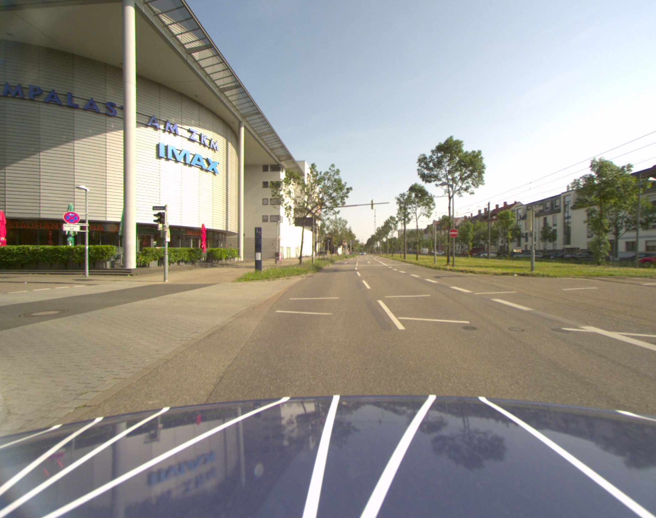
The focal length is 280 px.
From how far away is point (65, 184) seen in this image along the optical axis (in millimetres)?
21997

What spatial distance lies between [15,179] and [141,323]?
24239 millimetres

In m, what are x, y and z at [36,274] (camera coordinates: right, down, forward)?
(-16.81, 0.90, 17.02)

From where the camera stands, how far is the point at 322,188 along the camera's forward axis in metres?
24.7

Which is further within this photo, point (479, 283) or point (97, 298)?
point (479, 283)

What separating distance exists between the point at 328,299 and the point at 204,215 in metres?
24.2

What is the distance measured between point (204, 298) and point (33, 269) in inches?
601

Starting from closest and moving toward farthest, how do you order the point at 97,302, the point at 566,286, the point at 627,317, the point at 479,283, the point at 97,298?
1. the point at 627,317
2. the point at 97,302
3. the point at 97,298
4. the point at 566,286
5. the point at 479,283

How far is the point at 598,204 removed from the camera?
2034 cm

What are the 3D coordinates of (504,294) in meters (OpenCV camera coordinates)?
(7.60, 1.51, 11.99)

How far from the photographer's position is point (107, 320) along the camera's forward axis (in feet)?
22.4

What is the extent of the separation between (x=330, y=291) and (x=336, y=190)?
11.3 m

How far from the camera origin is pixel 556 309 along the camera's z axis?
28.4 ft

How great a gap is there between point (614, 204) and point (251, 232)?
4504cm

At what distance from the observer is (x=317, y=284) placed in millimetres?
14306

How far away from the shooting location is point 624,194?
1967cm

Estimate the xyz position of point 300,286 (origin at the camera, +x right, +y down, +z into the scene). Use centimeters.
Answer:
(-126, 129, 1363)

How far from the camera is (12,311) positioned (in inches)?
301

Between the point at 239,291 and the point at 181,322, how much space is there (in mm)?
4961

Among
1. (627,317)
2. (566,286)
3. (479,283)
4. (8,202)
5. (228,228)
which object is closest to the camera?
(627,317)

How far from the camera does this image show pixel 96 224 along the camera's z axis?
79.1 ft

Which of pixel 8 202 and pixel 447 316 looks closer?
pixel 447 316

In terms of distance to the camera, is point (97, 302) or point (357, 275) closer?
point (97, 302)
